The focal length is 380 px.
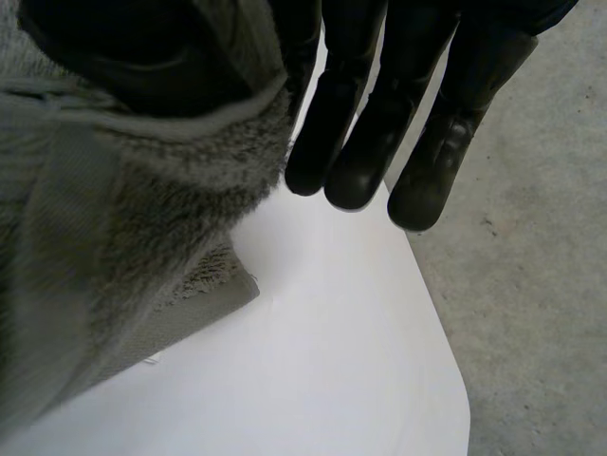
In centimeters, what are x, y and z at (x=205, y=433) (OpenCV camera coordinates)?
(-4.5, 10.0, 17.7)

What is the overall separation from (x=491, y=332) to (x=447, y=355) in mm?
70

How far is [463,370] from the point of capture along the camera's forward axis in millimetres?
534

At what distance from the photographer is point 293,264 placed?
29.4 centimetres

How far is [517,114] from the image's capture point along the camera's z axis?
46.1 cm

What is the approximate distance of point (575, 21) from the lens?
42.4cm

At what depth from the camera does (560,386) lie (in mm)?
481

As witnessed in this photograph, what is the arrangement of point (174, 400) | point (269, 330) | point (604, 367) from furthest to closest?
point (604, 367) → point (269, 330) → point (174, 400)

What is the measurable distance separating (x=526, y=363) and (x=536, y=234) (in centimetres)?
17.5

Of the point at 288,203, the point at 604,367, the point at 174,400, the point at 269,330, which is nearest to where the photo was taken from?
the point at 174,400

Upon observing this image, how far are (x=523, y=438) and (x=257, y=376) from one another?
491 mm

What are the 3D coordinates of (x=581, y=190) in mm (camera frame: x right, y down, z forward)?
(336, -41, 441)

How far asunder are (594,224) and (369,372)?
1.120ft

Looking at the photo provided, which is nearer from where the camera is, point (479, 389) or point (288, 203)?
point (288, 203)

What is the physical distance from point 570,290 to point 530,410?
0.177 m

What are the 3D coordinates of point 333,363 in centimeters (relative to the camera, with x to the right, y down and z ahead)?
(2.5, 10.3, 27.8)

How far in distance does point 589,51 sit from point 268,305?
1.520 ft

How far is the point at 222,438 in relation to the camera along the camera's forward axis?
18.4 cm

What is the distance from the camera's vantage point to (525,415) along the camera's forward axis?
0.505 m

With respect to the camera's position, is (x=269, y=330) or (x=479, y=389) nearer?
(x=269, y=330)

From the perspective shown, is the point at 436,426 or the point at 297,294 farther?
the point at 436,426

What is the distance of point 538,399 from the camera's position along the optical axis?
495 millimetres

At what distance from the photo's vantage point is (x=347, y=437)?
0.262 meters
